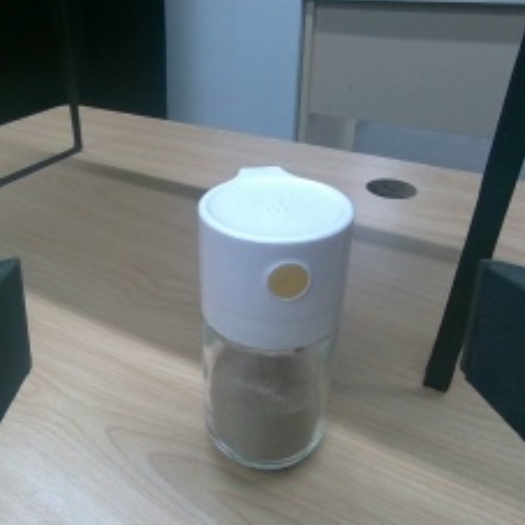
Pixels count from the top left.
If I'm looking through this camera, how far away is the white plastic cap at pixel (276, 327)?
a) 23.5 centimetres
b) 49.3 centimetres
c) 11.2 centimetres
a) 23.5 centimetres

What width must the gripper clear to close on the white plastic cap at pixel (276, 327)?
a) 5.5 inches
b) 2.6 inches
b) 2.6 inches

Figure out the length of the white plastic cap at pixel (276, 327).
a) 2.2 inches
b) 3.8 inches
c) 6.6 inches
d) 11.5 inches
b) 3.8 inches

